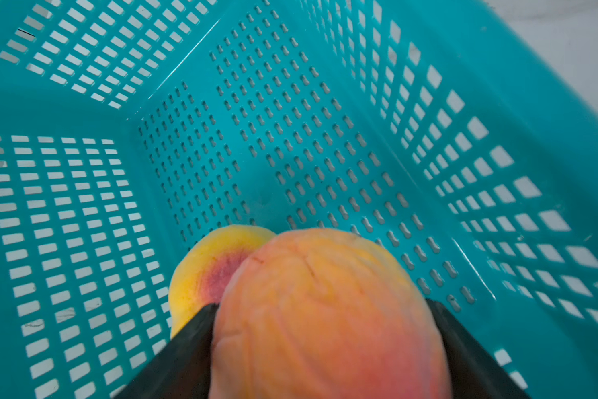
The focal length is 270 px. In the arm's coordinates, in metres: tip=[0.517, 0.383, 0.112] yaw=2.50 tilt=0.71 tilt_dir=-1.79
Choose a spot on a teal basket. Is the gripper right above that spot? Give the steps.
Teal basket: pixel (531, 132)
Going straight down, the gripper lands at: (324, 318)
Gap right in the image ≈ 0.061 m
Gap up in the image ≈ 0.053 m
Image right, in the arm's axes = (cos(yaw), sin(yaw)) = (cos(2.50), sin(2.50)) = (-0.801, 0.598)
Image up, in the arm's axes = (-sin(yaw), cos(yaw)) = (-0.598, -0.801)
Move = gap right * image right + gap up * image up = 0.061 * (-0.801, 0.598) + 0.053 * (-0.598, -0.801) = (-0.081, -0.006) m
Target = tip + move = (0.517, 0.383) + (-0.081, -0.006) = (0.436, 0.377) m
Distance to move = sqrt((-0.081)^2 + (-0.006)^2) = 0.081 m
Lined up (within 0.02 m)? 0.081 >= 0.02, so no
